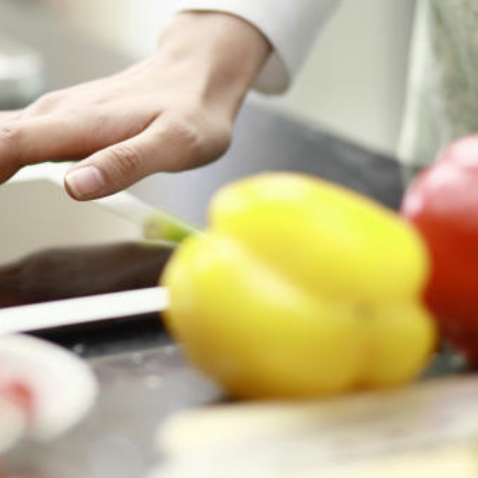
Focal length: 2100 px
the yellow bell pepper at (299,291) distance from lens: 66.3 cm
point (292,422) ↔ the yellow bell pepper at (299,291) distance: 4.3 cm
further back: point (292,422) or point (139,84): point (139,84)
